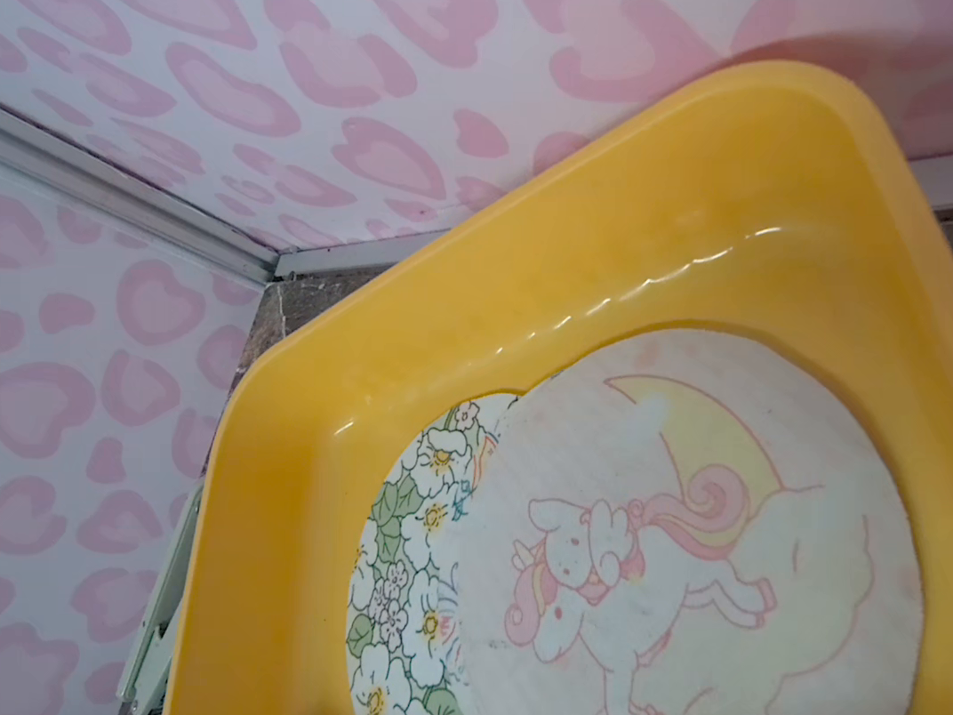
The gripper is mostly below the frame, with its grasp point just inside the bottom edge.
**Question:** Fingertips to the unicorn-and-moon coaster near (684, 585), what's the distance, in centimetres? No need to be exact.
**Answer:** Roughly 13 cm.

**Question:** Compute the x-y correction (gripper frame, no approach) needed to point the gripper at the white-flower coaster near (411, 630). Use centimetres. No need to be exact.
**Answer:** In gripper coordinates, pointing the fingers straight at the white-flower coaster near (411, 630) calls for a shift of 6 cm to the left and 15 cm down.

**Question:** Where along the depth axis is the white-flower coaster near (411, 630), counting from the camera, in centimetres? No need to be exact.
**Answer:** Around 29 cm.

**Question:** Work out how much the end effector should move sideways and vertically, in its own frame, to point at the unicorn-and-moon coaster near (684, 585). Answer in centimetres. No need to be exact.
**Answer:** Go 5 cm to the right and 7 cm down.

